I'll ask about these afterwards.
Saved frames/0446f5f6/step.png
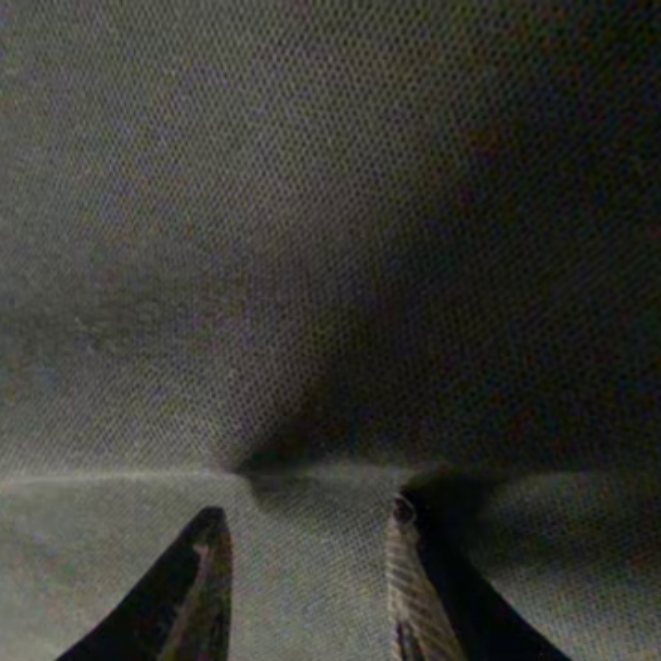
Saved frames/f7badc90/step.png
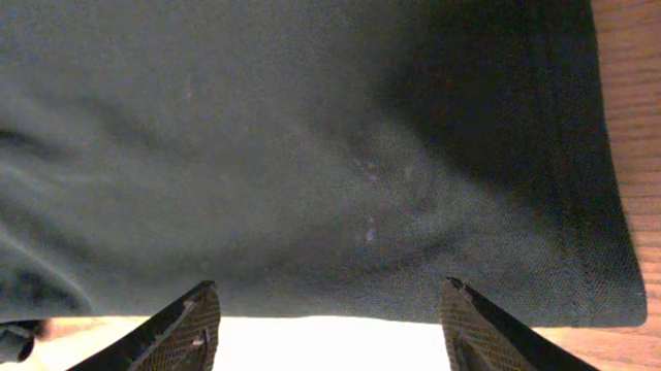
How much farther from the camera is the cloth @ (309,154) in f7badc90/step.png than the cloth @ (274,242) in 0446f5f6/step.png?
67mm.

